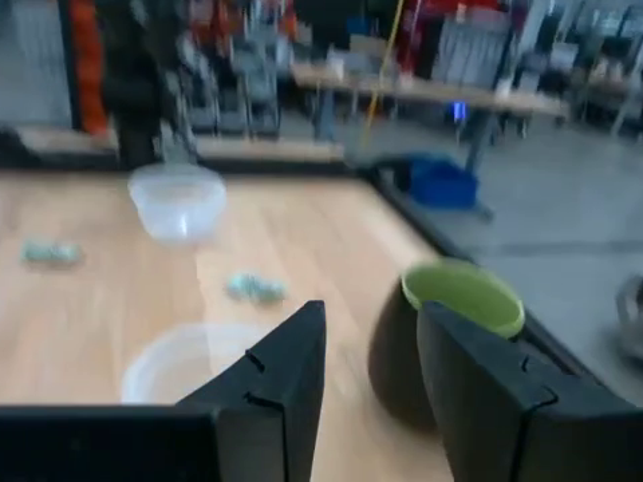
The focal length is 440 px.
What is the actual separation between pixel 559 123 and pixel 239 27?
16.305 feet

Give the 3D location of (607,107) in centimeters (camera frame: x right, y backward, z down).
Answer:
(318.7, -475.0, -148.5)

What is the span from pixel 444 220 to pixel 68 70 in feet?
7.511

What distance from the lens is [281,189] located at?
0.679 metres

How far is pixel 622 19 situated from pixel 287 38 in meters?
4.161

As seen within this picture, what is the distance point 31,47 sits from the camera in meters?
2.271

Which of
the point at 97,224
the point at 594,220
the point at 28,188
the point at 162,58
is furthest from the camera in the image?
the point at 594,220

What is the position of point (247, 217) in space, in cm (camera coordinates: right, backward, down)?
(-9.8, -57.8, -3.1)

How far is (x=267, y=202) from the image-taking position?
24.81 inches

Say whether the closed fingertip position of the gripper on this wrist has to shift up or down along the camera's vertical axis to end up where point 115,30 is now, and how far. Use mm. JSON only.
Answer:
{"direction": "up", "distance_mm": 244}

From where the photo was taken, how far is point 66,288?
0.399m

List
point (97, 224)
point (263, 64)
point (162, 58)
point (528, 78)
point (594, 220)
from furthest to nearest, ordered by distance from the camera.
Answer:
point (528, 78)
point (594, 220)
point (263, 64)
point (97, 224)
point (162, 58)

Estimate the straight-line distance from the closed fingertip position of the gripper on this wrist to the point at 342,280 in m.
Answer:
0.374

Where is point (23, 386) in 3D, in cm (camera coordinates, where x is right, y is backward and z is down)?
(-20.7, -30.3, 10.1)

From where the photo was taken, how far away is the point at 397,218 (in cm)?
64.7

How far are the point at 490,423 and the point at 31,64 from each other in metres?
2.910

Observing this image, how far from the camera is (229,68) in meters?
2.128

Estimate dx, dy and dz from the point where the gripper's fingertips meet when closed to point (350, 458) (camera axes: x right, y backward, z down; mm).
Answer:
(7, -187, 130)

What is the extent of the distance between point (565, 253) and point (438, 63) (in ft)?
4.596

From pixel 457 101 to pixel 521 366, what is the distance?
104.71 inches

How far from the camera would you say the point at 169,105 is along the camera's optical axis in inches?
24.03

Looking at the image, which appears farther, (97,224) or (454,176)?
(454,176)

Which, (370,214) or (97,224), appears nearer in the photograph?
(97,224)

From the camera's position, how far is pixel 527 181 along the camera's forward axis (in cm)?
379.1

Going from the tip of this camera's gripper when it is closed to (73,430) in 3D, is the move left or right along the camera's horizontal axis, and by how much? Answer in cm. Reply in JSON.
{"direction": "left", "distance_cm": 3.3}

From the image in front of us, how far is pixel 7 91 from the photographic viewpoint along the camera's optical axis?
2787mm

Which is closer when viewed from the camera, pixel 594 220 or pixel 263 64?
pixel 263 64
